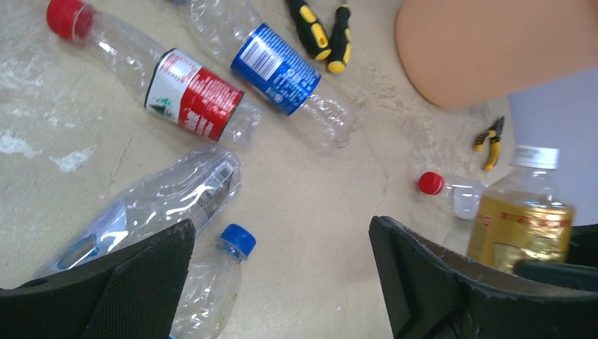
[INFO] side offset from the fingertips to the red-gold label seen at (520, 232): 0.18 meters to the right
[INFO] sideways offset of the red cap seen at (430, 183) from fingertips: 0.19 meters to the right
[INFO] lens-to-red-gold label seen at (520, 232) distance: 0.24 meters
